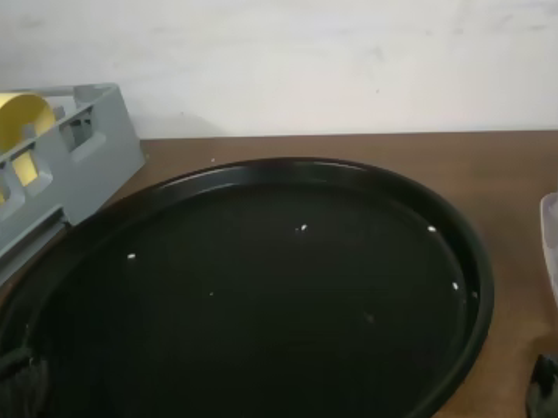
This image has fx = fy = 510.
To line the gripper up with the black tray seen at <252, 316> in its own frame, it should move 2.4 cm left and 15.9 cm down.
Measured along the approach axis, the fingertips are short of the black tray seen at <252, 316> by 21.8 cm.
